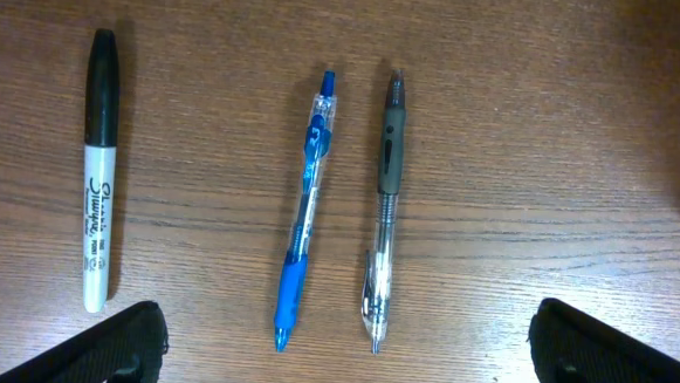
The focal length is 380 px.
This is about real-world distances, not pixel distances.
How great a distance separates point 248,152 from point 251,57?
0.145 feet

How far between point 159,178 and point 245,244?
5.2 centimetres

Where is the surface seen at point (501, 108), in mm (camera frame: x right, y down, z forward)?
(78, -40, 180)

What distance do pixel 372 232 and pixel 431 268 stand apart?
37 millimetres

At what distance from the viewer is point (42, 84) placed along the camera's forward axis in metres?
0.18

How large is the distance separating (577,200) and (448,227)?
0.07 m

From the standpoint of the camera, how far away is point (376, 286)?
19.2 cm

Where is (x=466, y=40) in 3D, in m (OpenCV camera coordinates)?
(0.059, -0.070, 0.174)

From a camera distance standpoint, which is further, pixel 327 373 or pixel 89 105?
pixel 327 373

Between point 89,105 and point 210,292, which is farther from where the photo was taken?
point 210,292

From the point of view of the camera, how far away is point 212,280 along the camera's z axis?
0.20 metres

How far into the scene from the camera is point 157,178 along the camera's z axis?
188mm

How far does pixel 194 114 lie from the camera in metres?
0.18

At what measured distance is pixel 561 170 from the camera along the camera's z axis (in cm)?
18.7

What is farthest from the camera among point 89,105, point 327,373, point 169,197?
point 327,373

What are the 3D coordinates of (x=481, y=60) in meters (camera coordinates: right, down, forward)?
(0.067, -0.062, 0.175)

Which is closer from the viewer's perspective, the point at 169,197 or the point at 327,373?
the point at 169,197

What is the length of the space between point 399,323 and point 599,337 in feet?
0.48

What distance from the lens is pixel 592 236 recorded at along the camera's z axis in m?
0.20

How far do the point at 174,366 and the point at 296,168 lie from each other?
13.1 cm

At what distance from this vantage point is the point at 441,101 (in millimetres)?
180

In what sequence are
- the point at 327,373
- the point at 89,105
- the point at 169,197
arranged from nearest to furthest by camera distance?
the point at 89,105 < the point at 169,197 < the point at 327,373

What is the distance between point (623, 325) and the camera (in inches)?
8.14
